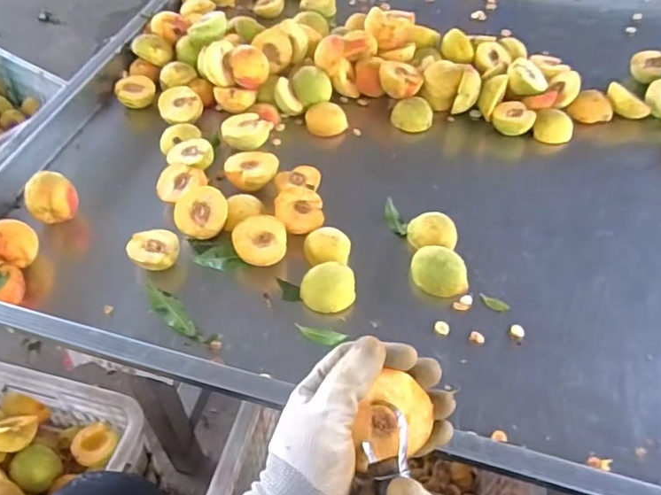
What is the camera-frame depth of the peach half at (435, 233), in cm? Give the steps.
Edge pixels: (405, 231), (457, 231)
True span across the view ~ 6.2 cm
Span in the image = 457 - 405 = 52 px
Focal length ~ 550 px
Distance from the camera = focal length * true span / span in the image = 550 * 6.2 / 52 = 65.6 cm
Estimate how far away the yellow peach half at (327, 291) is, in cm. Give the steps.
Edge pixels: (299, 287), (355, 287)
True span across the view ~ 6.0 cm
Span in the image = 355 - 299 = 56 px
Distance from the camera = focal length * true span / span in the image = 550 * 6.0 / 56 = 58.9 cm
